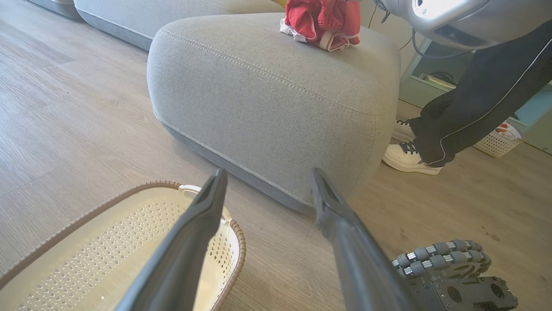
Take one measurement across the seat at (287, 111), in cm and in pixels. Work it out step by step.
Actual size ≈ 55.3 cm
Endpoints: (148, 88), (392, 130)
Size in the image = sqrt((392 - 148)^2 + (130 - 88)^2) = 248 px
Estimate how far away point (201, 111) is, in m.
0.464
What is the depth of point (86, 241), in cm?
30.6
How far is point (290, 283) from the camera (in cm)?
43.9
